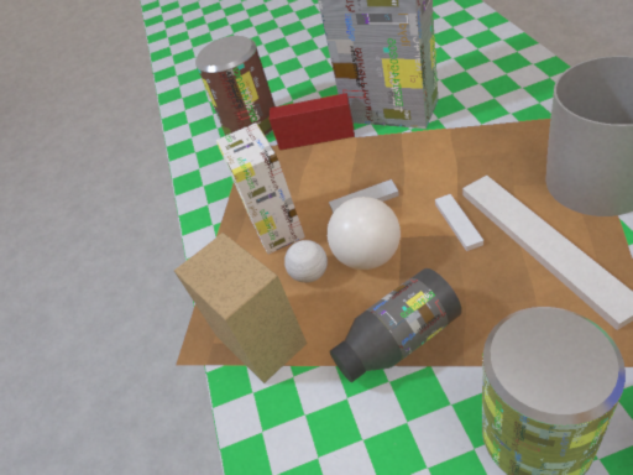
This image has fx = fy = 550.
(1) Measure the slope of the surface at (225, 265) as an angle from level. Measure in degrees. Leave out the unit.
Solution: 0
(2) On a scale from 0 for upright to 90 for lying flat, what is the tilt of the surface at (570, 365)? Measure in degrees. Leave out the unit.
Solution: 90
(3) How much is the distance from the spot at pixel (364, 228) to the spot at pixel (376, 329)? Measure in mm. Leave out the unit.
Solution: 95
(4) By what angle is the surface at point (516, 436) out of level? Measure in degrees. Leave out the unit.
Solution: 90
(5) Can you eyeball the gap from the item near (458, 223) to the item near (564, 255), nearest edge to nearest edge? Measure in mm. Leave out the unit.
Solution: 13
